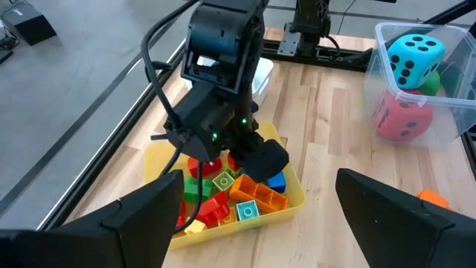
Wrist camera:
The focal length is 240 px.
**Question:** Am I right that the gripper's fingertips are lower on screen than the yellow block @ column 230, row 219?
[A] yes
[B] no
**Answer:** [B] no

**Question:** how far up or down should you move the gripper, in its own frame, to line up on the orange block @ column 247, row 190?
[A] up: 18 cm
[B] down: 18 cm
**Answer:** [B] down: 18 cm

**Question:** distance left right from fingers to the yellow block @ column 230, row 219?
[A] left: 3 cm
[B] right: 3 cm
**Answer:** [A] left: 3 cm

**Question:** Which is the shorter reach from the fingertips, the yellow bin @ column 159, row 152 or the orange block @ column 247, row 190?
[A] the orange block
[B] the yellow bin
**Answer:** [A] the orange block

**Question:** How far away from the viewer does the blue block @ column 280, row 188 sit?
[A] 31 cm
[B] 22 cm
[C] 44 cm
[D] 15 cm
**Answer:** [C] 44 cm

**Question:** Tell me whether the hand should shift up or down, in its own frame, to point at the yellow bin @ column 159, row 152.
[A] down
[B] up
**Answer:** [A] down

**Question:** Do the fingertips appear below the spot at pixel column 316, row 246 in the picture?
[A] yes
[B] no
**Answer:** [B] no

